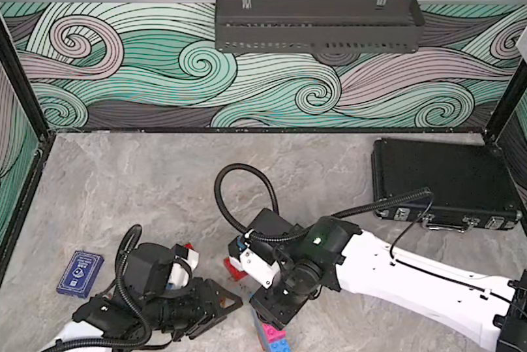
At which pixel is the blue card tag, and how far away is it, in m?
(78, 278), 0.945 m
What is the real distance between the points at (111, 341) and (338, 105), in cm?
85.9
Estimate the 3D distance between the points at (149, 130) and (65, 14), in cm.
34.8
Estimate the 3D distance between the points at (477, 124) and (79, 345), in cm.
113.4
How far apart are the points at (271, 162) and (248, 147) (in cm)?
7.6
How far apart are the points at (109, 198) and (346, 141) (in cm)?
60.2
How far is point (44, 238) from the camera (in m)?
1.031
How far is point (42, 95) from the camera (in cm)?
118.6
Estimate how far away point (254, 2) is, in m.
0.969
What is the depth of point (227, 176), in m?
0.716
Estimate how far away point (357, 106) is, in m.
1.232
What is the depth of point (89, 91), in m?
1.186
